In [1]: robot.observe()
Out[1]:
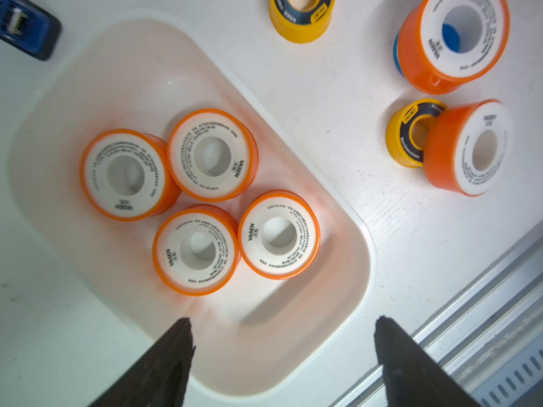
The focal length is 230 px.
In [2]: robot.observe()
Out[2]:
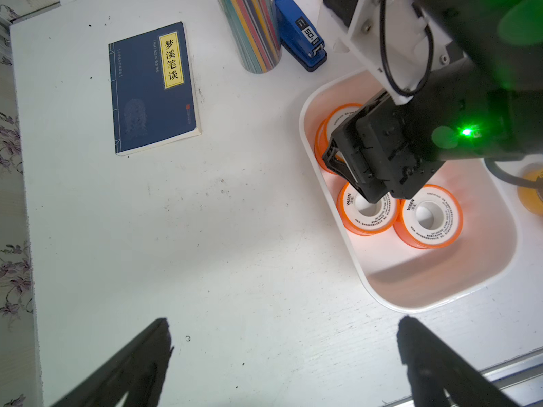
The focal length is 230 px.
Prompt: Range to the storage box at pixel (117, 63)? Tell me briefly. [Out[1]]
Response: Estimated at 16.3 cm.

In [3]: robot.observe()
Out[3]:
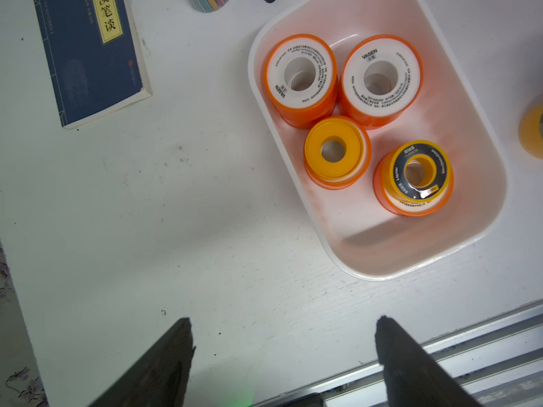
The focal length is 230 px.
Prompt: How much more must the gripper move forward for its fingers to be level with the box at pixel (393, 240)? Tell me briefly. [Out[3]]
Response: Approx. 14.0 cm.

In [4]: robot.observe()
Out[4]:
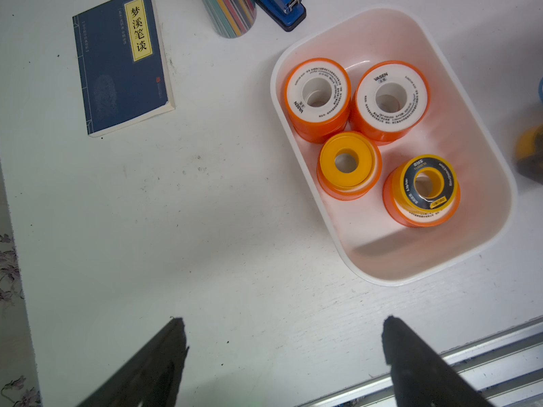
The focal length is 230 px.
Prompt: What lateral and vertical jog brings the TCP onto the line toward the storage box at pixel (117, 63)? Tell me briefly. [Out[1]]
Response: Approximately 12.5 cm to the left and 9.6 cm up.

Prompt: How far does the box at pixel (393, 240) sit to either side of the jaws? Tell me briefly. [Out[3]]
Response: Maybe 11.0 cm to the right.

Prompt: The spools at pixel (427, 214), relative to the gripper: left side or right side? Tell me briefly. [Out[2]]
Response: Right for the spools at pixel (427, 214).

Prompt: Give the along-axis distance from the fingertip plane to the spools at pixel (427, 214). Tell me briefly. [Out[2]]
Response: 18.5 cm more.

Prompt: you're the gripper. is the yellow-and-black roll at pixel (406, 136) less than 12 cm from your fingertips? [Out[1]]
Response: nope

